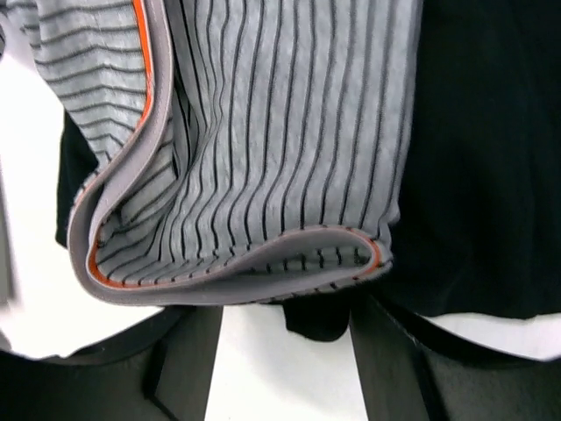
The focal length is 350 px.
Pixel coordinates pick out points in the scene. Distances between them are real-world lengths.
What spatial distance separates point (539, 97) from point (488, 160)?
0.087 feet

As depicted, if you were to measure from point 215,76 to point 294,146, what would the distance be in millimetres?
32

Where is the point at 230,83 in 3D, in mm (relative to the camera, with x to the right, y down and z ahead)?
(-17, -39, 102)

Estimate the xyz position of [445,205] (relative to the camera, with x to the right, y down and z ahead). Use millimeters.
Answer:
(57, -4, 125)

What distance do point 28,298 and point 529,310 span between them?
25.9cm

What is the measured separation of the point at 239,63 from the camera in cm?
9.9

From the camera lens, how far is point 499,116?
0.375 feet

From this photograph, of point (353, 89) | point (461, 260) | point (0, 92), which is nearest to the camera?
point (353, 89)

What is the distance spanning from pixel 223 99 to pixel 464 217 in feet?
0.308

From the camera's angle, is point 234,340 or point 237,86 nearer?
point 237,86

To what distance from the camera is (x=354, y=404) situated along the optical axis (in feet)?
0.563

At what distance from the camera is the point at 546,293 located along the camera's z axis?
131 mm

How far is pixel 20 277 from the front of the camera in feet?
0.649

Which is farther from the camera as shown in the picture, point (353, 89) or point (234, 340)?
point (234, 340)

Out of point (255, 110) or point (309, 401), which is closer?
point (255, 110)

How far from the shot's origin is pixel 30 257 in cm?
19.1

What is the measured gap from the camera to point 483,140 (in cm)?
11.5

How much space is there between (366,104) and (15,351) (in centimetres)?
26.1

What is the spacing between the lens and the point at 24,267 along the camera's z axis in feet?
0.638

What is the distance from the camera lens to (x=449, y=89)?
0.111m

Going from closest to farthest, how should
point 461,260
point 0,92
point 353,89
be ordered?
point 353,89 < point 461,260 < point 0,92

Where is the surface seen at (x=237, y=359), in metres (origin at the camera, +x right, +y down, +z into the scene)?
(-0.026, 0.075, 0.179)

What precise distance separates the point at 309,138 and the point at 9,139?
16.1 cm
